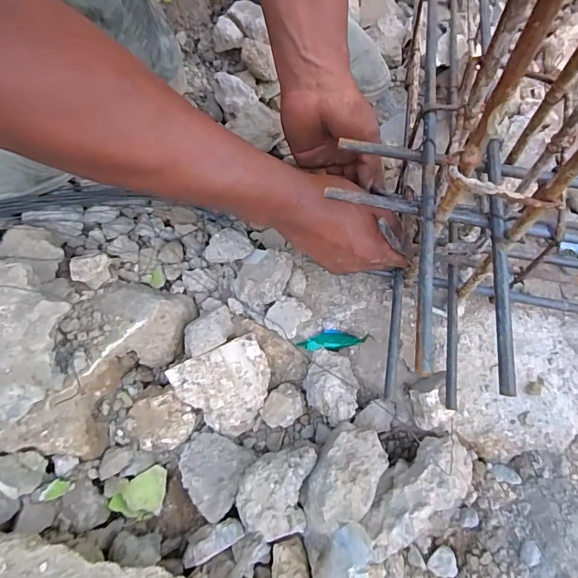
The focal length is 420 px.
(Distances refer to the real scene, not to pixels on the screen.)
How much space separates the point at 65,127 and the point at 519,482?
44.2 cm

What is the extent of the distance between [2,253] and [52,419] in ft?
0.471

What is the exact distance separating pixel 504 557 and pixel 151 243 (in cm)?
43.7

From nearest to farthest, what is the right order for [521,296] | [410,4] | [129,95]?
[129,95], [521,296], [410,4]

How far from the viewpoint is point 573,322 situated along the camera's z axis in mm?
401

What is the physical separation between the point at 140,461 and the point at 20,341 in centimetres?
14.5

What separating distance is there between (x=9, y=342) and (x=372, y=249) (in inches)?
10.69

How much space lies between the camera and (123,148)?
0.867 ft

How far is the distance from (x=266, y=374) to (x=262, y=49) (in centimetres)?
38.3

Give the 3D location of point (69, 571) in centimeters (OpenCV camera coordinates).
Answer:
(-13.0, 16.9, 30.8)

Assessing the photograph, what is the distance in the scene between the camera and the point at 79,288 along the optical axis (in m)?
0.410

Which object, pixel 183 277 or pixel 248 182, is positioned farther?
pixel 183 277

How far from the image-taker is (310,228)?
360 mm

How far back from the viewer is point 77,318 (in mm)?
390

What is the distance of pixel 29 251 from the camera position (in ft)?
1.280

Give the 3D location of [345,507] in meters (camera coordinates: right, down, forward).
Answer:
(0.045, 0.155, 0.329)

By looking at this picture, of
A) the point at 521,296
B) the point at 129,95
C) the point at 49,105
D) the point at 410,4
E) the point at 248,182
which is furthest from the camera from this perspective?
the point at 410,4

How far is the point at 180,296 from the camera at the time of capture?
435 millimetres

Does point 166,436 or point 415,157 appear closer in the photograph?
point 415,157

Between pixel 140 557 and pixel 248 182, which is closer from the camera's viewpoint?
pixel 248 182

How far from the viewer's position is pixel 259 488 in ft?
1.145

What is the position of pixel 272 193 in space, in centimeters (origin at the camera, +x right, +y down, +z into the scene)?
(-1.1, -7.8, 33.0)

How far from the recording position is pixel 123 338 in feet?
1.278
